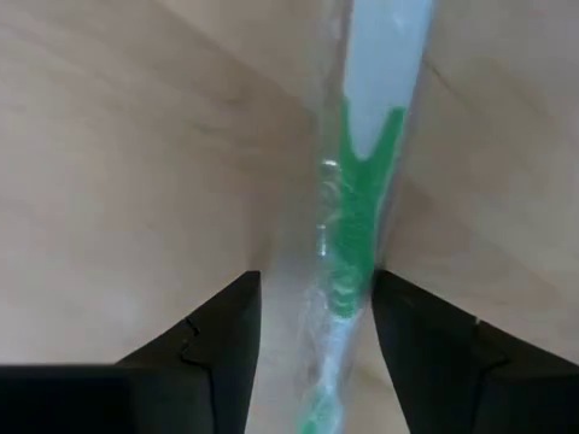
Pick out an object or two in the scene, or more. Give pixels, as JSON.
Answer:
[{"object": "clear wrapper", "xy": [356, 181]}]

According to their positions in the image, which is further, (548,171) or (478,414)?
(548,171)

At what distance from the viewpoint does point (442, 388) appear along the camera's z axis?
70 mm

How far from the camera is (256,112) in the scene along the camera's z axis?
8.8 cm

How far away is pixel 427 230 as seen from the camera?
103mm

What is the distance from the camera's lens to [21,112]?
9.1 cm

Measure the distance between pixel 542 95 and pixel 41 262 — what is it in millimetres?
140

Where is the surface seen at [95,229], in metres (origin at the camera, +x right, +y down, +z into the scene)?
(-0.055, 0.004, 0.109)

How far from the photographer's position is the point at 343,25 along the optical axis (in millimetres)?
78

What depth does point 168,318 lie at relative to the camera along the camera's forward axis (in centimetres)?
12.9

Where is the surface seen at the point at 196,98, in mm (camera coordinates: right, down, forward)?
(-21, -27, 87)

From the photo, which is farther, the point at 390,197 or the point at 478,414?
the point at 390,197

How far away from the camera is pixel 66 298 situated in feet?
0.413

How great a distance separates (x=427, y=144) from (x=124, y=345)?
12.1 cm

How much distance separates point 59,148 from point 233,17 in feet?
0.180

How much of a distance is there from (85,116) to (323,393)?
11.9cm

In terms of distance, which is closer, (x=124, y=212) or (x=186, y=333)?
(x=186, y=333)

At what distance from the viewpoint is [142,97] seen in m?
0.088
